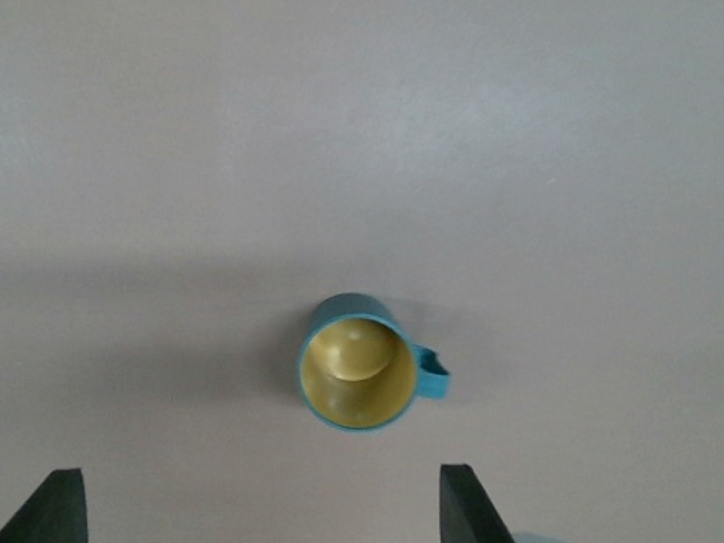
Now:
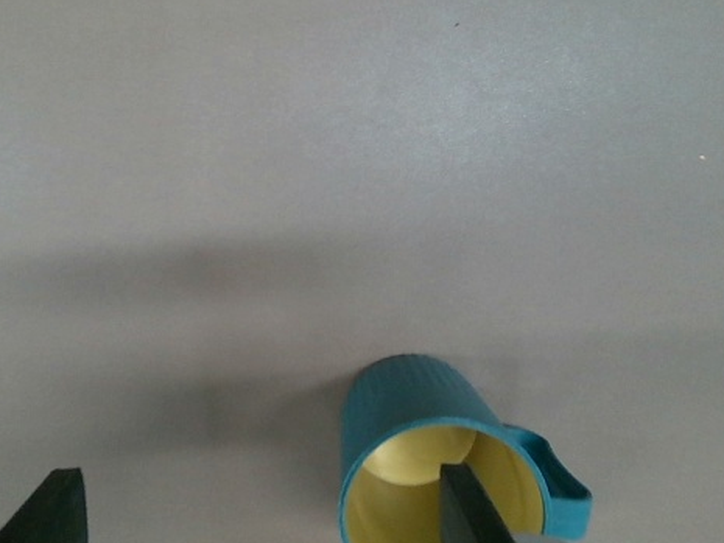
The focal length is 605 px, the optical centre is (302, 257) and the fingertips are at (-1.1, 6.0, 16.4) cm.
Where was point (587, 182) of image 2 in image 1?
[478, 190]
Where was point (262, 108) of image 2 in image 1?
[270, 125]
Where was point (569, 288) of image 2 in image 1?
[462, 258]
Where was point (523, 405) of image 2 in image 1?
[427, 333]
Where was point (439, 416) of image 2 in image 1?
[360, 315]
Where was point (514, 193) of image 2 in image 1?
[430, 193]
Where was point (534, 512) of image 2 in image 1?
[412, 377]
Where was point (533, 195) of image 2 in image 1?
[442, 195]
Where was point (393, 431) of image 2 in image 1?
[331, 320]
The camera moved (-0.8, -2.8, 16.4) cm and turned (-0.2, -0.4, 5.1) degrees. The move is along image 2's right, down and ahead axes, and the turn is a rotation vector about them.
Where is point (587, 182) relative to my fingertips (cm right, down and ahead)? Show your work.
Match in image 1: (478, 190)
Lens distortion: small
With the camera's turn undone = (478, 190) rotated by (0.2, 0.4, -5.1) degrees = (476, 172)
Shift in x = 476 - 587 = -111 px
Pixels from centre = 476 - 302 = 174 px
Depth = (focal length * move right - pixels from centre * move ahead) / shift = (605 * (-0.8) - 174 * 16.4) / (-111) = (-484 - 2853.6) / (-111) = -3337.6 / (-111) = 30.1 cm
Right of the camera: about 14.3 cm
Down from the camera: about -3.7 cm
Offset = (right, down, depth) - fingertips = (14.3, -3.7, 30.1) - (-1.1, 6.0, 16.4) = (15.4, -9.7, 13.7) cm
Between the fingers? no
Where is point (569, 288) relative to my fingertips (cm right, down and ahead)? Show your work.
Match in image 1: (462, 258)
Lens distortion: small
With the camera's turn undone = (462, 258) rotated by (0.2, 0.4, -5.1) degrees = (466, 241)
Shift in x = 466 - 569 = -103 px
Pixels from centre = 466 - 302 = 164 px
Depth = (focal length * move right - pixels from centre * move ahead) / shift = (605 * (-0.8) - 164 * 16.4) / (-103) = (-484 - 2689.6) / (-103) = -3173.6 / (-103) = 30.8 cm
Right of the camera = (x - centre x) * depth / focal length = (569 - 302) * 30.8 / 605 = 13.6 cm
Down from the camera = (y - centre y) * depth / focal length = (288 - 257) * 30.8 / 605 = 1.6 cm
Offset = (right, down, depth) - fingertips = (13.6, 1.6, 30.8) - (-1.1, 6.0, 16.4) = (14.7, -4.4, 14.4) cm
Between the fingers? no
